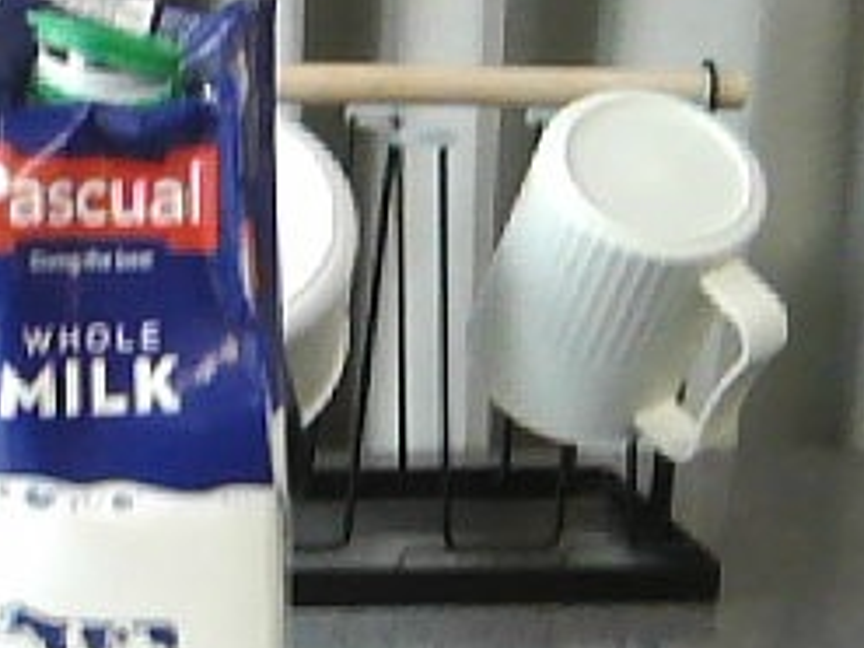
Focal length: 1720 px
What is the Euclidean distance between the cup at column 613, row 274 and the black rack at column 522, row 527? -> ~6.0 in
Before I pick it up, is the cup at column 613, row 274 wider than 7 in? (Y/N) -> N
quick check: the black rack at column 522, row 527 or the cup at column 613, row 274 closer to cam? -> the cup
